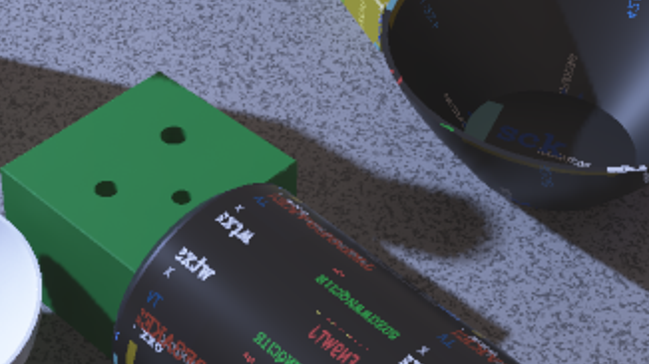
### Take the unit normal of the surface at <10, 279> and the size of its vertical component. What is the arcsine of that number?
29 deg

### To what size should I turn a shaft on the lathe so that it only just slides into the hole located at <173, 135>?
1 centimetre

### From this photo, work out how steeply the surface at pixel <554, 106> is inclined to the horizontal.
0 deg

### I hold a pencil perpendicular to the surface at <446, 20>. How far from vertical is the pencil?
56 deg

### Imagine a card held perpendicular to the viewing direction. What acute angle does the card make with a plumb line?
43 deg

